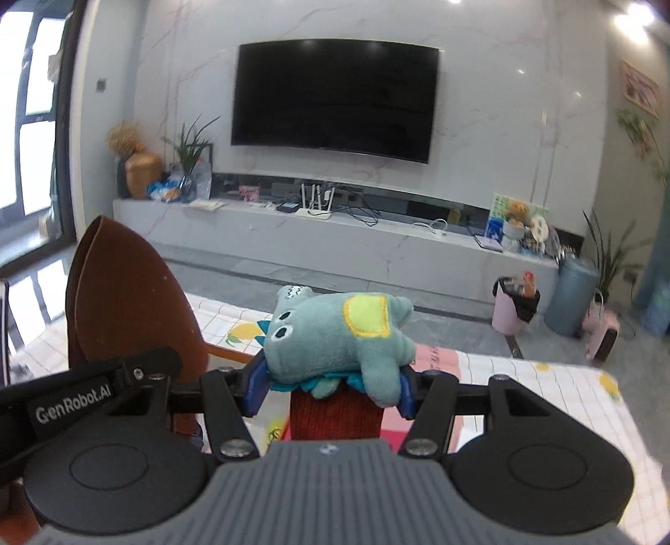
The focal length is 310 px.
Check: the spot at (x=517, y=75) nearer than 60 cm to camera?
No

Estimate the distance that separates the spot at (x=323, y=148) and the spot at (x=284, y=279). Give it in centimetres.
The spot at (x=284, y=279) lies at a distance from the spot at (x=323, y=148) of about 76 cm.

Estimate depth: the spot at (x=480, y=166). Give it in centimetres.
The spot at (x=480, y=166) has a depth from the camera of 157 cm.

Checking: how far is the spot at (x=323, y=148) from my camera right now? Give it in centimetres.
The spot at (x=323, y=148) lies at roughly 165 cm from the camera.

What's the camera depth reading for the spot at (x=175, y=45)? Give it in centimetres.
Measured from the camera, the spot at (x=175, y=45) is 157 cm away.

